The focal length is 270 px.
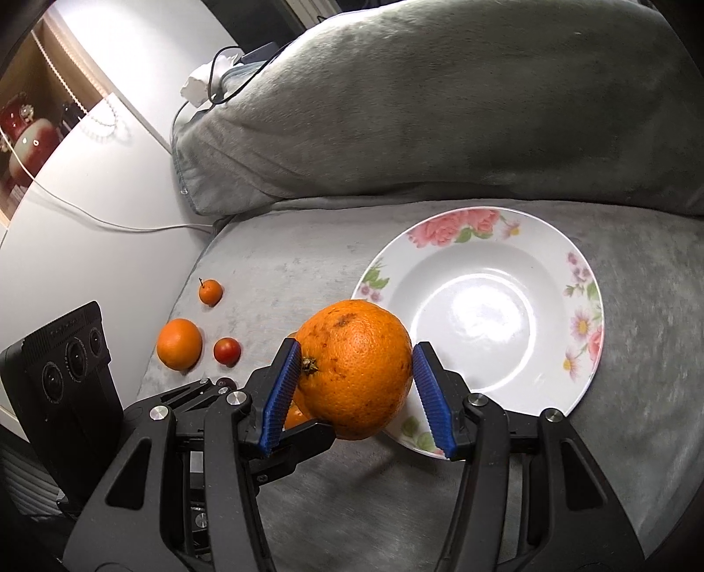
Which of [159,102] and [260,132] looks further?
[159,102]

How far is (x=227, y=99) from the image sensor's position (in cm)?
24.1

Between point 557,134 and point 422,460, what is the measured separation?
10.10 inches

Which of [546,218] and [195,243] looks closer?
[546,218]

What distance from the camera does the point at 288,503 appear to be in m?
0.156

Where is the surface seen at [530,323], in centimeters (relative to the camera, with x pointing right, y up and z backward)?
(12.0, -3.1, -15.3)

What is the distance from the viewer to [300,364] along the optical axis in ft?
0.389

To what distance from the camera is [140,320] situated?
1.248 ft

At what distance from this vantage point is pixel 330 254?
296 mm

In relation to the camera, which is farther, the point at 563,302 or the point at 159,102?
the point at 159,102

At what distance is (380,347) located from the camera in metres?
0.113

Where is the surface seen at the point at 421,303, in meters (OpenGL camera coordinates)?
(0.053, -0.020, -0.206)

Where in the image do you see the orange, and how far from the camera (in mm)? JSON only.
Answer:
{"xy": [358, 368], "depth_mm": 108}

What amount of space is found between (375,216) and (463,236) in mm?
118

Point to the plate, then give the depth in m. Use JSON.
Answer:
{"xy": [584, 316], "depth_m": 0.121}

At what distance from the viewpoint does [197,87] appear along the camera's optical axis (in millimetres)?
267

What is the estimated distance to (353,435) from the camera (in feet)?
0.365

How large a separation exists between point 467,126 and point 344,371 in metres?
0.195

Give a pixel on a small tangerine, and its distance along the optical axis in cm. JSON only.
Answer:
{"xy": [210, 293], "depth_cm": 35.1}

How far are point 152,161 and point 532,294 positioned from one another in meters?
0.588
